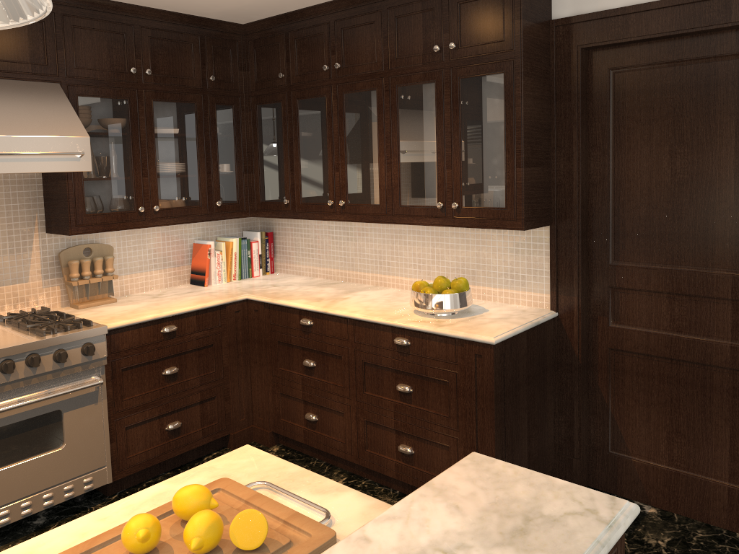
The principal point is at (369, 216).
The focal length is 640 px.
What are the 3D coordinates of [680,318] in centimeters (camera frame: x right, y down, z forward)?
(141, 46, 290)

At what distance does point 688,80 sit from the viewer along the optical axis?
9.18 ft

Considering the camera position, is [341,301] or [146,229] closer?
[341,301]

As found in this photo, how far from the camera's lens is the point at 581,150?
3.05m

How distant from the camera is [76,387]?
3.03m

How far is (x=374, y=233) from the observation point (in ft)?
12.9

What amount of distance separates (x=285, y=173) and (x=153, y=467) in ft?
6.03

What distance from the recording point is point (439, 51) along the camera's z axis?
3.16 metres

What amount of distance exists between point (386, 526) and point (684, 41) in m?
2.56

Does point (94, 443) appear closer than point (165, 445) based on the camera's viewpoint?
Yes

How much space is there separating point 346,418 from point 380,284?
34.7 inches

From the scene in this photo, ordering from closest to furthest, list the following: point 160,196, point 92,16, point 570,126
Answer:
1. point 570,126
2. point 92,16
3. point 160,196

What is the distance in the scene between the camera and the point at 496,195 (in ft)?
9.92

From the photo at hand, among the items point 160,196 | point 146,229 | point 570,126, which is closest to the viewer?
point 570,126

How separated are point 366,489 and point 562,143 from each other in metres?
2.01

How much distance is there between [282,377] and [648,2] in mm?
2701

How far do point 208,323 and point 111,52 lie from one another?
1596 millimetres

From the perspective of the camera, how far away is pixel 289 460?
3623mm

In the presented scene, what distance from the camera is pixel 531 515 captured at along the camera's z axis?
103 cm

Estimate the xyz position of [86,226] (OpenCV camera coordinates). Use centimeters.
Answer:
(-151, 5, 340)

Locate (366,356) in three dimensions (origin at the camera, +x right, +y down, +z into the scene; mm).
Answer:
(-13, 712, 3241)

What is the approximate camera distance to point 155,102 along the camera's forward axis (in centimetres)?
369

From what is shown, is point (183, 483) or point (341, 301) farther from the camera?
point (341, 301)
